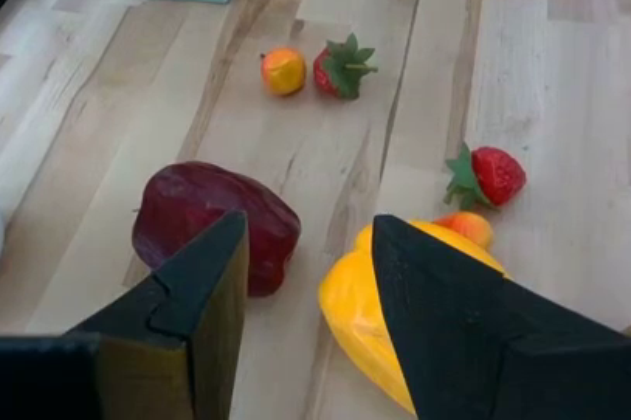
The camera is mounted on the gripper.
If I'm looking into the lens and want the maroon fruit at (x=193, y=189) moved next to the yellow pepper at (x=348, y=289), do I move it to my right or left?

Left.

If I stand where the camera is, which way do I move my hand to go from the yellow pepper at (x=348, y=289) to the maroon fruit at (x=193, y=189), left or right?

Left.

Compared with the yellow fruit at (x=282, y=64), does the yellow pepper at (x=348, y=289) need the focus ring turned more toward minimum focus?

Yes.

